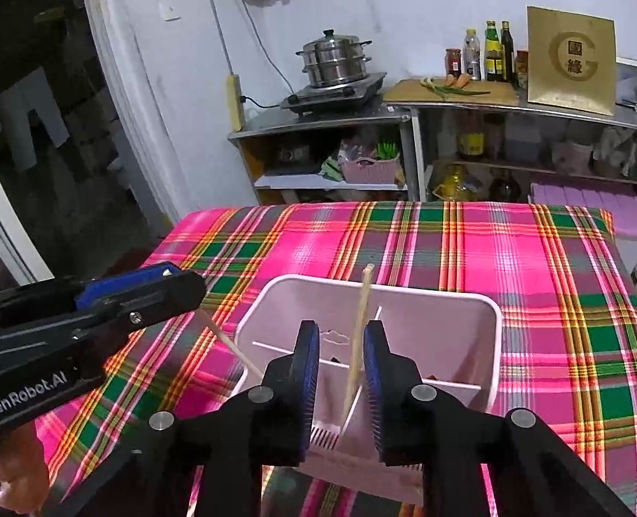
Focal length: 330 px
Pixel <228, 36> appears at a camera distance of 109.2 centimeters.
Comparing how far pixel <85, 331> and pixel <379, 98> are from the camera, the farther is pixel <379, 98>.
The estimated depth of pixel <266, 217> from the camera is 57.6 centimeters.
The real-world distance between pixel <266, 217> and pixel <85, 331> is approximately 50.2 centimeters.
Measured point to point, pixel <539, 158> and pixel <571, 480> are 141.5 centimeters apart.
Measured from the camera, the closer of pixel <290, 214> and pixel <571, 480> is pixel <571, 480>.
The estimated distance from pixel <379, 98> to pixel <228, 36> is 69.0 centimeters.
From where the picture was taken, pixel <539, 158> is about 106.9 centimeters away.
